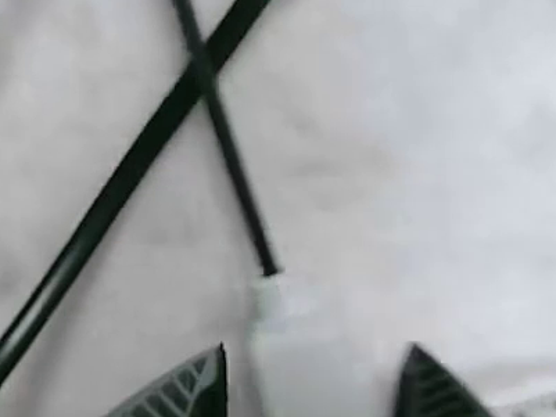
1. depth of the surface at (265, 69)
a: 5 cm
b: 20 cm
c: 8 cm
d: 12 cm
d: 12 cm
2. Depth to the surface at (179, 58), please.
a: 26 cm
b: 55 cm
c: 12 cm
c: 12 cm
3. I need to know: is the surface at (315, 165) over 9.4 cm from the camera?
a: No
b: Yes
b: Yes
